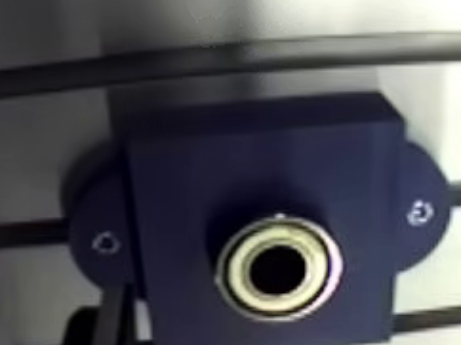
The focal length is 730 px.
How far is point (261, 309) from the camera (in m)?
0.202
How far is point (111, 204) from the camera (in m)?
0.215
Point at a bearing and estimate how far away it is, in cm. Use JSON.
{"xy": [282, 225], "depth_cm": 19.5}
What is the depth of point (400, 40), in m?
0.208
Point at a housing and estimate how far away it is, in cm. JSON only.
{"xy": [202, 164], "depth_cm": 19.3}
